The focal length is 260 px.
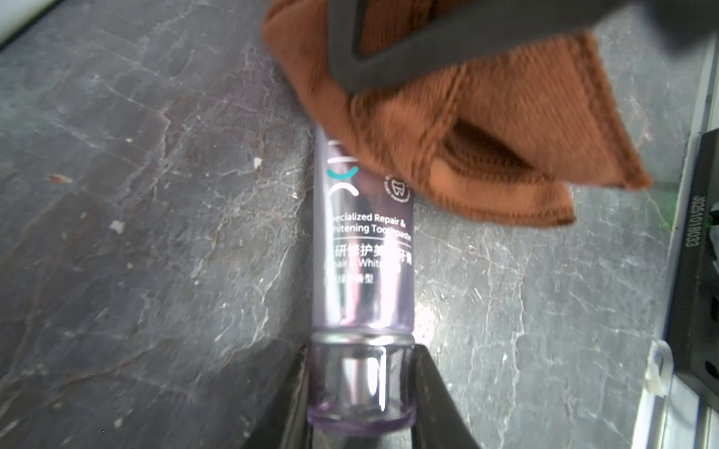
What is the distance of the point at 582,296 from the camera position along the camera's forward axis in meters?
0.141

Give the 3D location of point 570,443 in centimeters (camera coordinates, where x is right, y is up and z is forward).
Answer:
(9.6, -9.4, 12.0)

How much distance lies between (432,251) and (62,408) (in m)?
0.139

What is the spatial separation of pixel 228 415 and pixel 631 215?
24.2 centimetres

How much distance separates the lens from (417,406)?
8.1 centimetres

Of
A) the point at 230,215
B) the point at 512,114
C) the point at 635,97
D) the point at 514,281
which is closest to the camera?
the point at 512,114

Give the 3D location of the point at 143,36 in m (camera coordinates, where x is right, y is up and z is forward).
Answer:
(-0.093, 0.076, 0.111)

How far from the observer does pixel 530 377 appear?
4.81 inches

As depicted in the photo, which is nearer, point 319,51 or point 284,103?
point 319,51

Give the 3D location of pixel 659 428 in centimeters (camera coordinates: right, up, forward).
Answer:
(15.4, -9.8, 13.5)

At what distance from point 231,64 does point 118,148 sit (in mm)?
57

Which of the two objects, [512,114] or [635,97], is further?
[635,97]

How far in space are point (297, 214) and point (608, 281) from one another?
17.6 cm

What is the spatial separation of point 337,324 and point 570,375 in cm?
12.6

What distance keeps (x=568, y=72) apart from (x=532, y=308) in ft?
0.345

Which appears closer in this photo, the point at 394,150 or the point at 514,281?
the point at 394,150

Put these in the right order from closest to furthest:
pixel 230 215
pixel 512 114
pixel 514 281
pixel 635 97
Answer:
1. pixel 512 114
2. pixel 230 215
3. pixel 514 281
4. pixel 635 97

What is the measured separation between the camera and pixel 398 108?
88 millimetres

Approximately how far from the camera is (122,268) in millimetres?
91

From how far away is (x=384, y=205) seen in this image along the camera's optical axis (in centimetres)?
9.2

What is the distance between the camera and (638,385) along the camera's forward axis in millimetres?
137

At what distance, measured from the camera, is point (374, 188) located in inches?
3.65

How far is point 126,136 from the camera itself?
10.1 centimetres
